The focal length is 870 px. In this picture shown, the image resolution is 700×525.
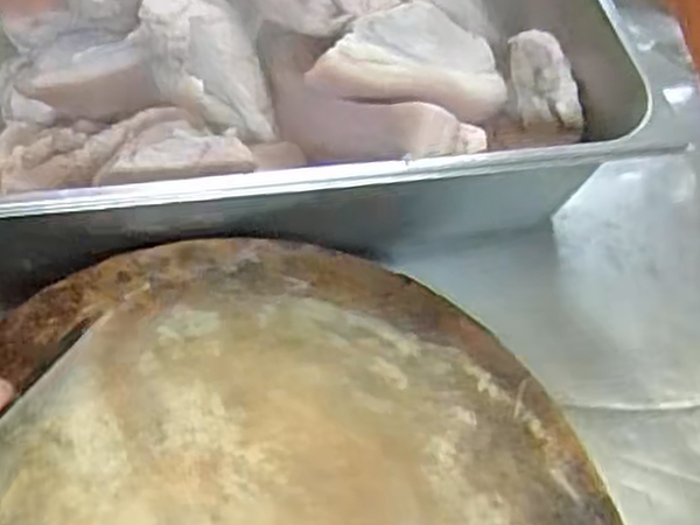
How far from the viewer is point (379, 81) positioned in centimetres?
56.0

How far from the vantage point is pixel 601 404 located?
0.664 m

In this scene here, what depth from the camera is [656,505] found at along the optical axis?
2.052 feet

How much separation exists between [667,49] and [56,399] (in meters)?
0.651

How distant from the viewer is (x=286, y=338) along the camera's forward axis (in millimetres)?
551

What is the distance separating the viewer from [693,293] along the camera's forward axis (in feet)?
2.345

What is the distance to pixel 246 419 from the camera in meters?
0.523

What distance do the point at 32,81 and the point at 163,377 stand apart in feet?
0.836

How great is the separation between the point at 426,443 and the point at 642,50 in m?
0.491

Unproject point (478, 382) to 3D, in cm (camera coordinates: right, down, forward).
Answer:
(7.6, 7.1, 56.1)

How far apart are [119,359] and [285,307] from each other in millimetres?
108

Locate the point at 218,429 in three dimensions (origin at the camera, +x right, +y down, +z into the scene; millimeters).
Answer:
(-79, 96, 518)

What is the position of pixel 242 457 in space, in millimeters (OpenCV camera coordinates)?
(-64, 110, 512)

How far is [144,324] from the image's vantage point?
533mm

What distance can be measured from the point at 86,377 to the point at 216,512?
0.355ft

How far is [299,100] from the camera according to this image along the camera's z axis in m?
0.599

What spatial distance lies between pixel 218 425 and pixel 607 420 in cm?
29.0

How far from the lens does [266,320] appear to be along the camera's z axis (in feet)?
1.811
